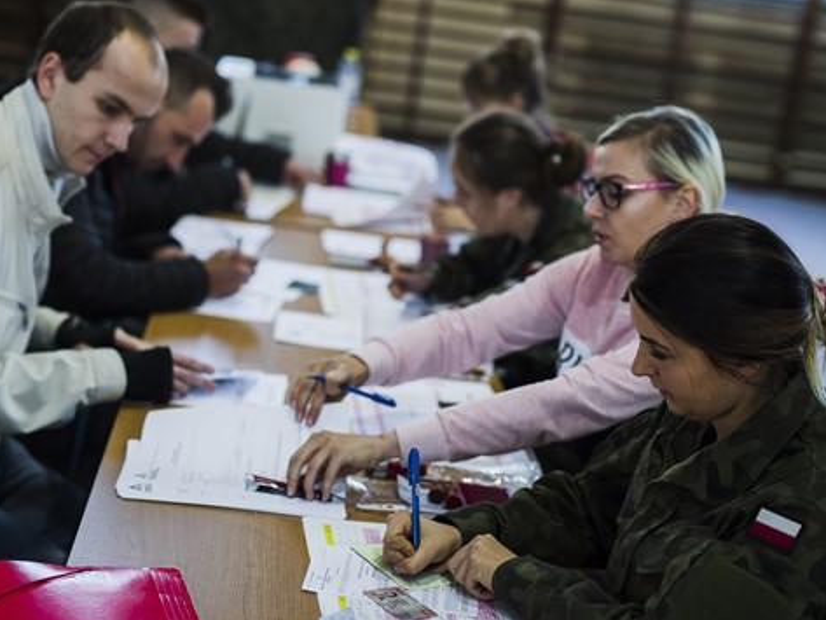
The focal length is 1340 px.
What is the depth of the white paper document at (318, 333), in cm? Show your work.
Edge pixels: (273, 325), (363, 338)
Actual span ≈ 21.1 cm
Span in the image = √((363 - 273)² + (338 - 325)²) = 91 px
Depth = focal length · actual span / span in the image = 1340 · 21.1 / 91 = 310.7 cm
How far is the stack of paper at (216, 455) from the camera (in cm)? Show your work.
Edge pixels: (118, 475), (342, 498)
Actual span ≈ 37.3 cm
Span in the image = √((342 - 118)² + (498 - 475)²) = 225 px
Depth = focal length · actual span / span in the image = 1340 · 37.3 / 225 = 222.1 cm
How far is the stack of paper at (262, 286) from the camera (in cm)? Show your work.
Edge pixels: (196, 311), (327, 269)
Actual span ≈ 35.3 cm
Span in the image = √((327 - 196)² + (311 - 269)²) = 138 px
Depth = focal length · actual span / span in the image = 1340 · 35.3 / 138 = 342.8 cm
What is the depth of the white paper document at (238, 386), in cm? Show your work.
Edge pixels: (175, 400), (284, 401)
Actual span ≈ 21.3 cm
Span in the image = √((284 - 175)² + (401 - 400)²) = 109 px
Depth = focal length · actual span / span in the image = 1340 · 21.3 / 109 = 261.9 cm
